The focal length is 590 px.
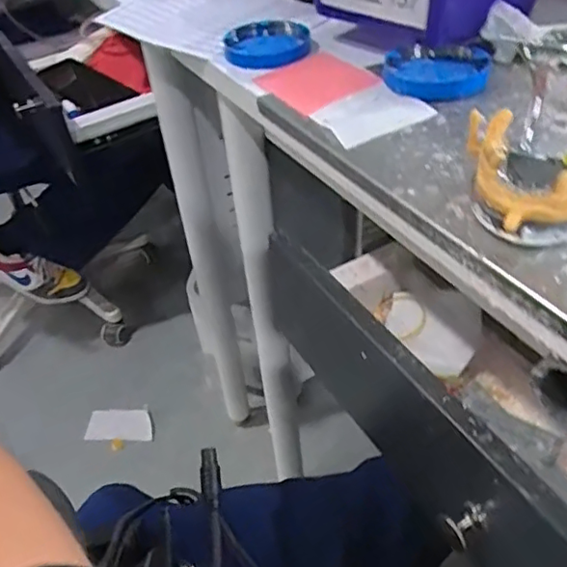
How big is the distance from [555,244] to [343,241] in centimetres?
25.0

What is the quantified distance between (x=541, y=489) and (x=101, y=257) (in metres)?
1.445

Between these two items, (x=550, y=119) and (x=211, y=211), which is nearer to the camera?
(x=550, y=119)

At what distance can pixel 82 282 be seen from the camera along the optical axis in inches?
55.31

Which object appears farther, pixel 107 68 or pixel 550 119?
pixel 107 68

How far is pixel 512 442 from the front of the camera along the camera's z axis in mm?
405

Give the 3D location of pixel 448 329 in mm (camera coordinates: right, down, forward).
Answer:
(133, 37, 477)

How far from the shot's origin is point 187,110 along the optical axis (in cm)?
76.1

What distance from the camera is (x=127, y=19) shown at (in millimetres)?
668

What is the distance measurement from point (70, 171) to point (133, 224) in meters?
0.449

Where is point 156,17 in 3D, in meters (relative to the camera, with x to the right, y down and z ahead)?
(-0.151, -0.316, 0.706)

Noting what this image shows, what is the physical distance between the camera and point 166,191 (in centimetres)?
131.2

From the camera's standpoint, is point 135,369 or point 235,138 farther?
point 135,369

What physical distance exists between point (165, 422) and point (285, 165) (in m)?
0.865

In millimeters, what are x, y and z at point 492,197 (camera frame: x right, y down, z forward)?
(110, -46, 313)

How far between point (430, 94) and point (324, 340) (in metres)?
0.504

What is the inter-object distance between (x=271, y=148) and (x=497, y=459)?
397 millimetres

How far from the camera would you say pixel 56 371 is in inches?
56.14

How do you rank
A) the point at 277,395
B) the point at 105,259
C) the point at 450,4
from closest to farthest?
1. the point at 450,4
2. the point at 277,395
3. the point at 105,259

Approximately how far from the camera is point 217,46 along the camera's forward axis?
581 mm

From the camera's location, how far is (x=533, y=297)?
29.4 centimetres

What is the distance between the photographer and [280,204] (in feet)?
2.067

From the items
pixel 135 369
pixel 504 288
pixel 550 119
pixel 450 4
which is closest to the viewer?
pixel 504 288
